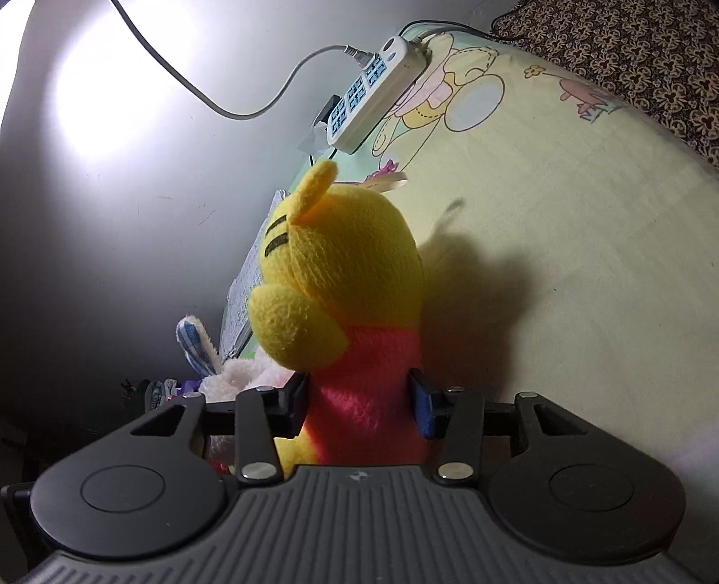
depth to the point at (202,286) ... 744 millimetres
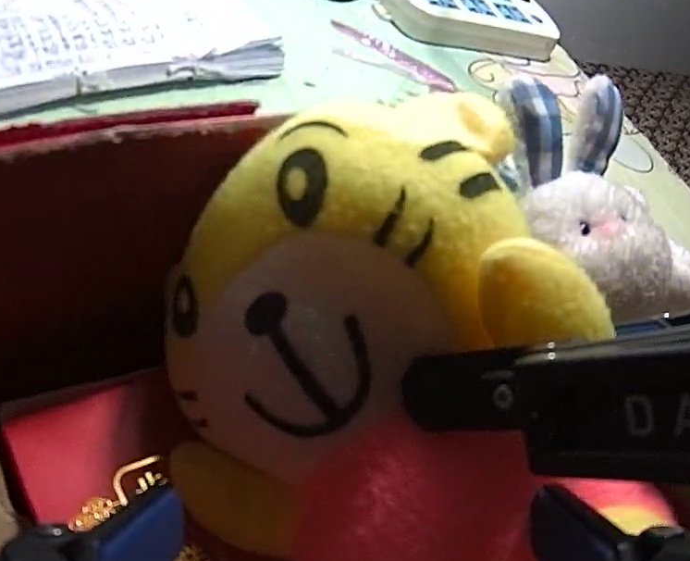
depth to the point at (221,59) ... 419 millimetres
